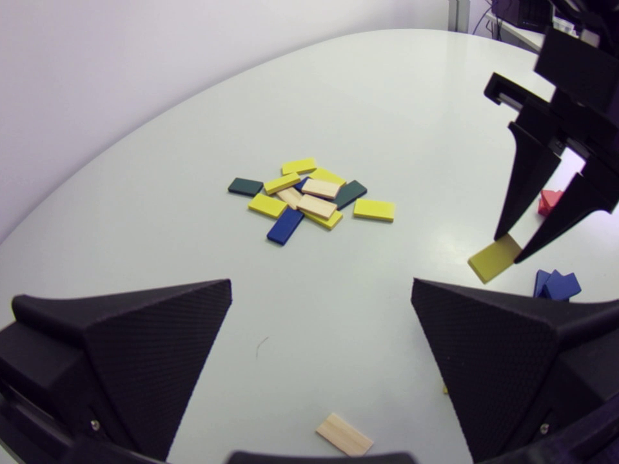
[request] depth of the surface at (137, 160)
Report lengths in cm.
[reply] About 44.8cm.
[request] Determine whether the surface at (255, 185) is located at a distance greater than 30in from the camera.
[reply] no
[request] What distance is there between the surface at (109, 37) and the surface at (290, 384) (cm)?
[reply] Just about 66.5cm.
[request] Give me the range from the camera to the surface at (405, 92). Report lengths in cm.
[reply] I'd say 45.3cm.
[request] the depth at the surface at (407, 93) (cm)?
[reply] 45.0cm.
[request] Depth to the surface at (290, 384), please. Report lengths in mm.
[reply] That's 210mm.
